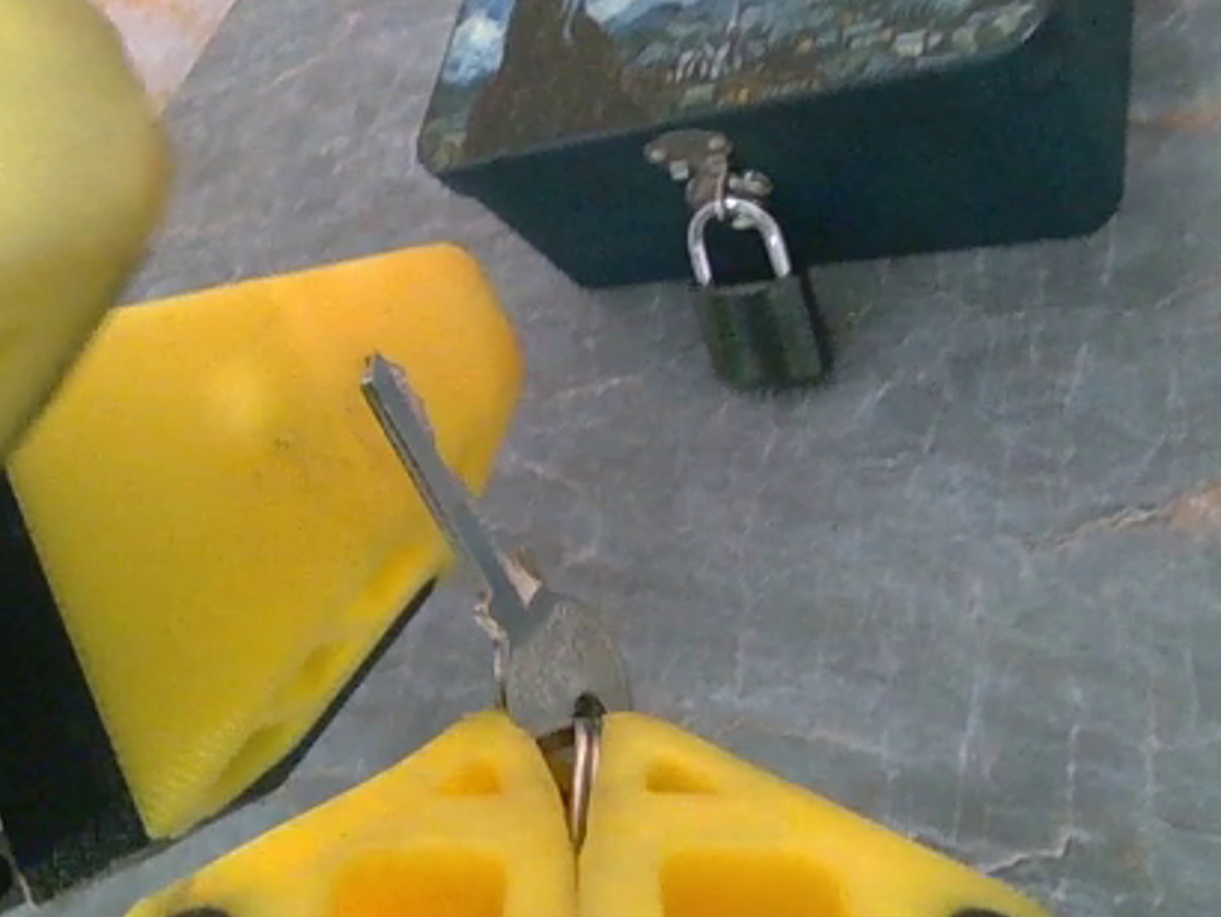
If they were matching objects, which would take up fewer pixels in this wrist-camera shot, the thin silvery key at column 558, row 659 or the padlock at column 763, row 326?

the padlock

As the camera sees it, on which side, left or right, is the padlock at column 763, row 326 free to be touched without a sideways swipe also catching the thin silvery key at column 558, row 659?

right

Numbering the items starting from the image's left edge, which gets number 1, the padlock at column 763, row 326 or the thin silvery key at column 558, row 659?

the thin silvery key

